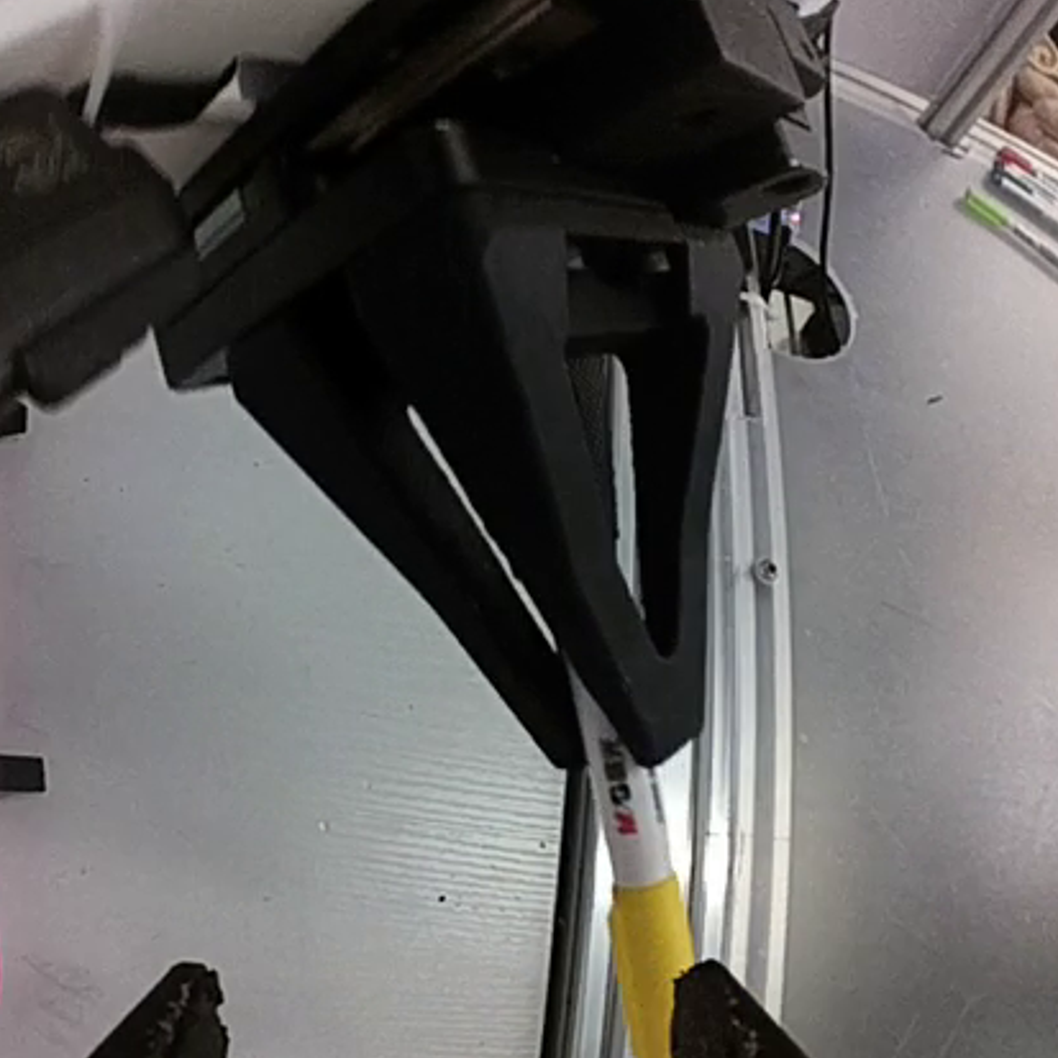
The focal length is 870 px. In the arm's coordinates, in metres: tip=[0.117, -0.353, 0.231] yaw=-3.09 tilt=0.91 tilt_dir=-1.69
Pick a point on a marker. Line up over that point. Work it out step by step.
Marker: at (651, 944)
Going straight down, the gripper lands at: (328, 962)
Offset right in the picture ≈ 0.036 m
Offset up in the picture ≈ 0.006 m
Picture right, in the arm's axes = (cos(yaw), sin(yaw)) = (cos(-3.09), sin(-3.09)) = (-0.999, -0.052)
Picture up, in the arm's axes = (-sin(yaw), cos(yaw)) = (0.052, -0.999)
Move = offset right * picture right + offset up * picture up = 0.036 * (-0.999, -0.052) + 0.006 * (0.052, -0.999) = (-0.036, -0.008) m
Goal = tip + move = (0.117, -0.353) + (-0.036, -0.008) = (0.081, -0.361) m
Length of the move = sqrt((-0.036)^2 + (-0.008)^2) = 0.037 m
Already lined up (within 0.02 m)? 0.037 >= 0.02, so no
